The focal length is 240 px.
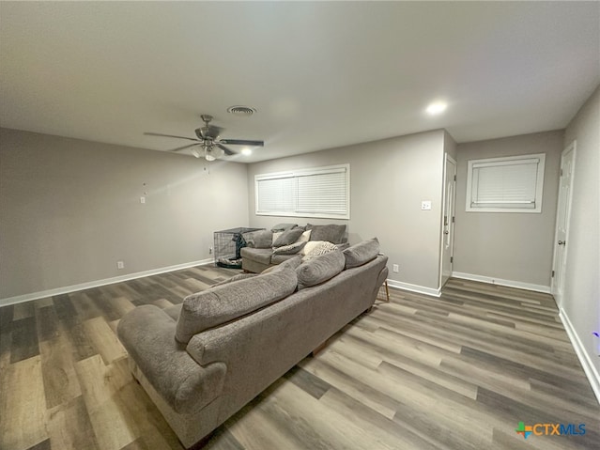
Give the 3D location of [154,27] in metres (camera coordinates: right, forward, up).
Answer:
(-0.87, 1.41, 1.18)

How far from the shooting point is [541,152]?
3.56 metres

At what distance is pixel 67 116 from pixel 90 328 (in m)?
2.52

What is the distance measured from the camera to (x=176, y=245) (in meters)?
5.06

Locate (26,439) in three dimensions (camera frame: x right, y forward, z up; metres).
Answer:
(-1.70, 1.45, -1.33)

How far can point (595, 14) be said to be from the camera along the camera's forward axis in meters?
1.30

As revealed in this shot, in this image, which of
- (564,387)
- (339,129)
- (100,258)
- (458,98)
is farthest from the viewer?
(100,258)

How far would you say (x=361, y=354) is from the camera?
88.2 inches

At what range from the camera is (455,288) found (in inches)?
151

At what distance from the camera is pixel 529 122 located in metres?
3.10

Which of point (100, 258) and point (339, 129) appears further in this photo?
point (100, 258)

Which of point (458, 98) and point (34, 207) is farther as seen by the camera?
point (34, 207)

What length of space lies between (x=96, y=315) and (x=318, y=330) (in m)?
2.98

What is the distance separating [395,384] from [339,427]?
620 millimetres

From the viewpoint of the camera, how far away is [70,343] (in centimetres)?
245

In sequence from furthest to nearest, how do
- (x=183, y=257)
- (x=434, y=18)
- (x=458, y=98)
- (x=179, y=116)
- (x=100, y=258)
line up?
(x=183, y=257)
(x=100, y=258)
(x=179, y=116)
(x=458, y=98)
(x=434, y=18)

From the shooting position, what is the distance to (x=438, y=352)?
2263mm

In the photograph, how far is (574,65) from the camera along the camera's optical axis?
5.87 feet

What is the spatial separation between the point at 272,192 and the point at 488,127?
4.19 m

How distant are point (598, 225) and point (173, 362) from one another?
11.0 feet

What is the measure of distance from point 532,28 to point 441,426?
2.53m

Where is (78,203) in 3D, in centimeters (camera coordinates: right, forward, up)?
(-364, 386, 36)

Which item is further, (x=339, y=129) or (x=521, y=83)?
(x=339, y=129)
